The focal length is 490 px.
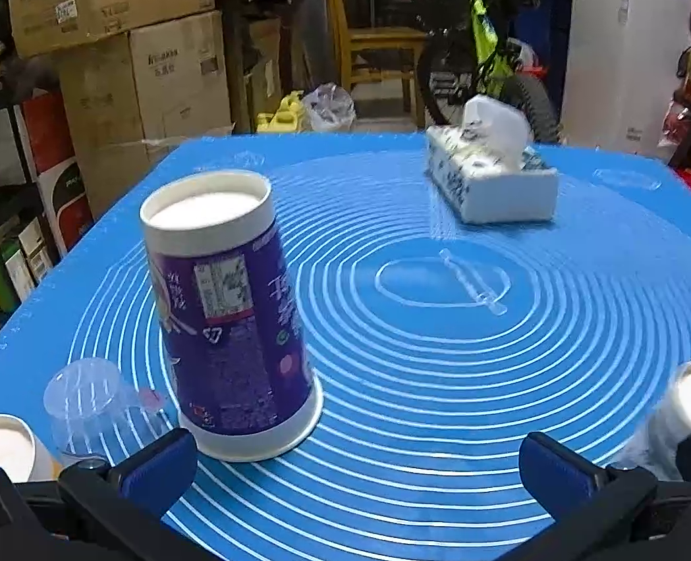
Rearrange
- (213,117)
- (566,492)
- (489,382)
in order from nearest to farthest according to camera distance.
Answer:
(566,492) < (489,382) < (213,117)

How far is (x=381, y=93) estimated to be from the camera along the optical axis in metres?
2.545

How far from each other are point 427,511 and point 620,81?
1.510 m

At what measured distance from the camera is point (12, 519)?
0.063m

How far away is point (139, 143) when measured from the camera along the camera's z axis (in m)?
0.990

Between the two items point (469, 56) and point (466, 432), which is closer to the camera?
point (466, 432)

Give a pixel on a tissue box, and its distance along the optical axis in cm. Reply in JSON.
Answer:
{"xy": [489, 177], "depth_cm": 39.6}

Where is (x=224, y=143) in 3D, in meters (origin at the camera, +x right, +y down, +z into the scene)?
(-0.164, -0.188, 0.639)

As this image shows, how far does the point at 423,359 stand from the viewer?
0.937 feet

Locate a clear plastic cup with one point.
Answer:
(87,407)

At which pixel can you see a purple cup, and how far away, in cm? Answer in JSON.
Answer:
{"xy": [229, 322], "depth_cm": 19.2}

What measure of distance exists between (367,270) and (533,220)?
17.0 cm

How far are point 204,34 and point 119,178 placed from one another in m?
0.423

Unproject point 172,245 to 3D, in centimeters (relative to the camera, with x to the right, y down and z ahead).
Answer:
(-6.4, -1.4, 17.6)

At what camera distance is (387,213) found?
443mm

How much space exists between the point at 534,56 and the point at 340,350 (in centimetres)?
222.2

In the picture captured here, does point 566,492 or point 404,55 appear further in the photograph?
point 404,55

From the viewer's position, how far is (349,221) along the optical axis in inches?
17.03

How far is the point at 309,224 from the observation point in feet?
1.406

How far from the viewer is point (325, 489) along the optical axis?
215 millimetres
